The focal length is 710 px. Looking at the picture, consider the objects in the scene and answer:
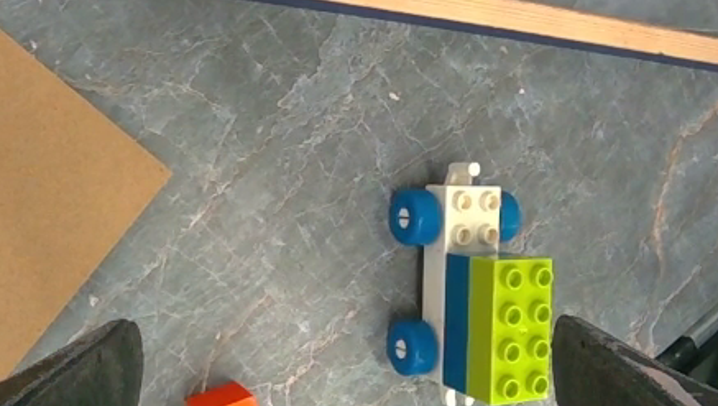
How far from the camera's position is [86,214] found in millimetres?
283

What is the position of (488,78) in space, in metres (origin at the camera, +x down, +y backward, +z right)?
(-0.065, -0.380, 0.068)

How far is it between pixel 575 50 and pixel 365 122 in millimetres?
140

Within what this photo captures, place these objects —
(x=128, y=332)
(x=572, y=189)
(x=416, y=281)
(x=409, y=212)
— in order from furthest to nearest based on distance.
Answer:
(x=572, y=189), (x=416, y=281), (x=409, y=212), (x=128, y=332)

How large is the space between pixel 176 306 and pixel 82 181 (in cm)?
6.6

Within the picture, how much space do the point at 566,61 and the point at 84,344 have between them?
0.341 m

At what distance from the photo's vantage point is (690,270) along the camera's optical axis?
457 mm

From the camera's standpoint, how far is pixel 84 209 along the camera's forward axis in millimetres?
283

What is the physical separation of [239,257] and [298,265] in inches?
1.14

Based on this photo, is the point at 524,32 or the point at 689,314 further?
the point at 689,314

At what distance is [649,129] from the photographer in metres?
0.435

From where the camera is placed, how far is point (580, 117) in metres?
0.409

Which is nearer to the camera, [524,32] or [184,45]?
[184,45]

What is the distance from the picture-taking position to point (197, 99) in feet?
1.015

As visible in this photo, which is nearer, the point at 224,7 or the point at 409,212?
the point at 224,7

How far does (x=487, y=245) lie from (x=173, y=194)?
0.149m

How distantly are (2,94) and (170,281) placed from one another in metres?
0.099

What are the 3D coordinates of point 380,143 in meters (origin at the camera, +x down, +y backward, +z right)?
(-0.029, -0.351, 0.010)

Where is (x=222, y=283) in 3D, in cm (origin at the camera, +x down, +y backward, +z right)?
(3.6, -31.6, -6.1)

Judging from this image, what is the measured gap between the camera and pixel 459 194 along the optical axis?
1.099ft

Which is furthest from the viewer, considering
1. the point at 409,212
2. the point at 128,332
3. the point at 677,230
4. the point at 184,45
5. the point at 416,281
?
the point at 677,230

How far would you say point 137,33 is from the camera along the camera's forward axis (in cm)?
29.7

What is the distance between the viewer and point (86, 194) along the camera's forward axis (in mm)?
283
